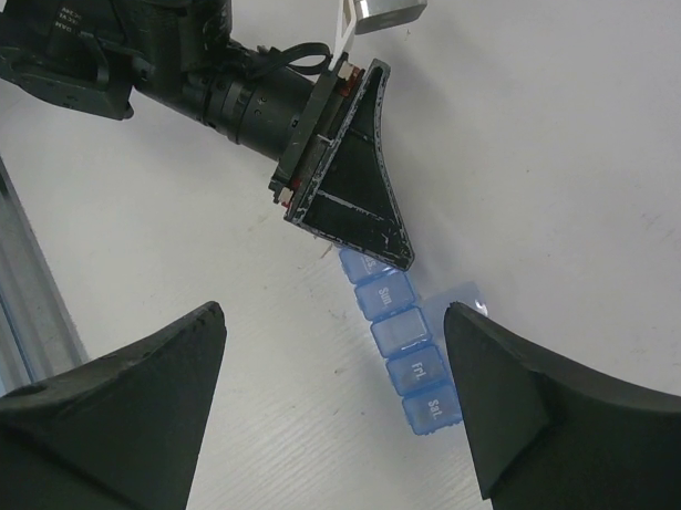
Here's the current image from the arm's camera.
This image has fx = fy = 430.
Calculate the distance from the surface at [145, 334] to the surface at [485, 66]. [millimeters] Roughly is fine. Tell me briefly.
~377 millimeters
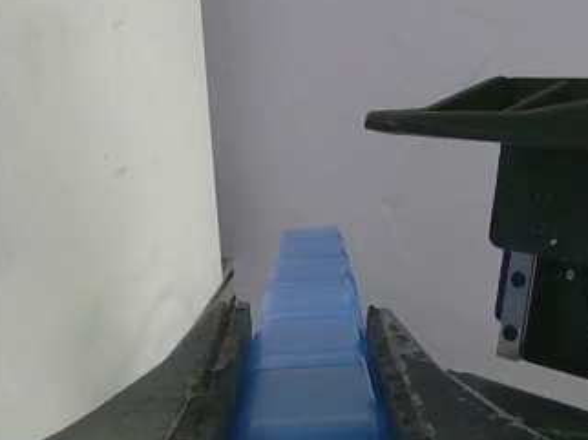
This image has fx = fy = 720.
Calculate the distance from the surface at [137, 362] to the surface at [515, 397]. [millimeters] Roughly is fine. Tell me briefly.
~328 millimeters
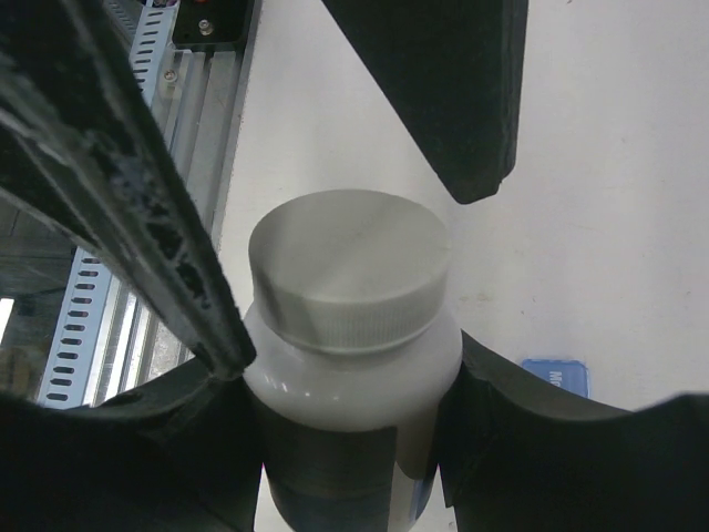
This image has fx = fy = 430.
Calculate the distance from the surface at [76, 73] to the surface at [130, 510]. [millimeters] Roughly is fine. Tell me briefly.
~51 millimeters
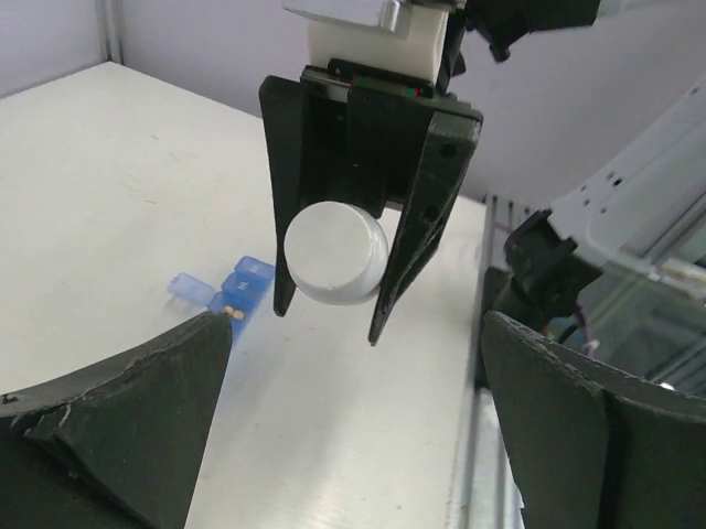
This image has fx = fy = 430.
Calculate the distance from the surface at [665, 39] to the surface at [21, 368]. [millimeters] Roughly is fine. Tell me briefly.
~798 millimeters
